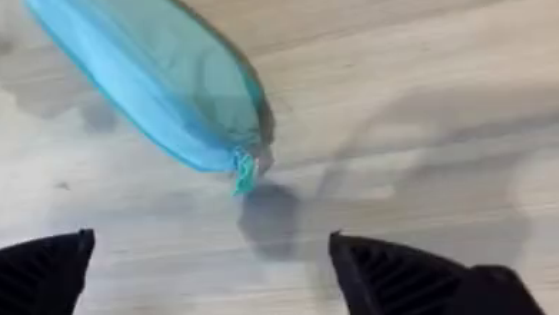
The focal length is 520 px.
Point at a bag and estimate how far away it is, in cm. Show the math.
Pixel: (165, 69)
Edges: (104, 93), (183, 9)
Apparent size = sqrt((183 - 104)^2 + (93 - 9)^2) = 115 px
True size ≈ 8.2 cm
Depth = focal length * true size / apparent size = 520 * 8.2 / 115 = 37.1 cm
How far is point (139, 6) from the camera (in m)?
0.357
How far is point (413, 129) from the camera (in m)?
0.371
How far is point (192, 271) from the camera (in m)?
0.426
